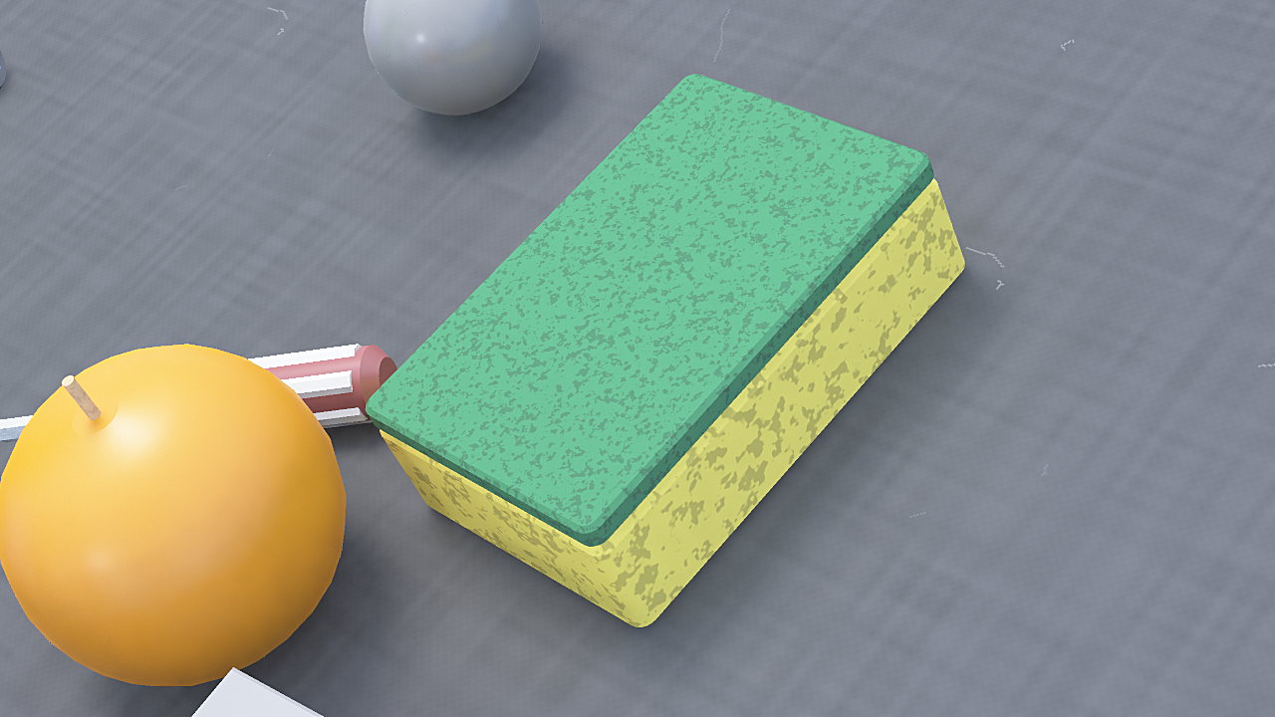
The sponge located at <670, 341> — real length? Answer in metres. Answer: 0.110
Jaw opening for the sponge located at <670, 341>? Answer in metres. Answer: 0.073
